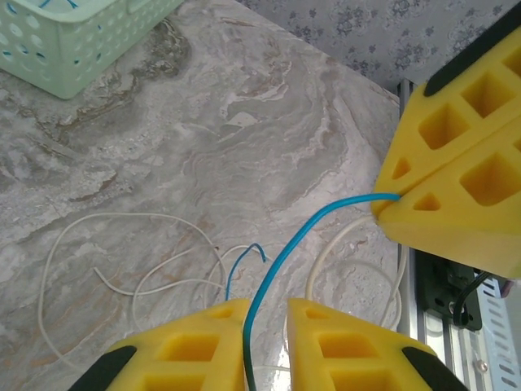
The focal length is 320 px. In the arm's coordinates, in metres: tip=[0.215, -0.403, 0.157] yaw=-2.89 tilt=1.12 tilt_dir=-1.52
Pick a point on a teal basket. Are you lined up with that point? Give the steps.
Teal basket: pixel (57, 45)
Spot straight below the gripper: (187, 375)
Error right in the image ≈ -0.129 m
Error up in the image ≈ 0.185 m
Image right, in the arm's axes = (cos(yaw), sin(yaw)) = (cos(-2.89), sin(-2.89)) = (-0.969, -0.249)
Image up, in the arm's axes = (-sin(yaw), cos(yaw)) = (0.249, -0.969)
Move = error right × image right + error up × image up = -0.129 × (-0.969, -0.249) + 0.185 × (0.249, -0.969) = (0.171, -0.147) m
Target = tip + move = (0.215, -0.403) + (0.171, -0.147) = (0.386, -0.550) m
Distance to move = √(0.171² + (-0.147)²) = 0.225 m
Lined up (within 0.02 m)? 0.225 ≥ 0.02, so no
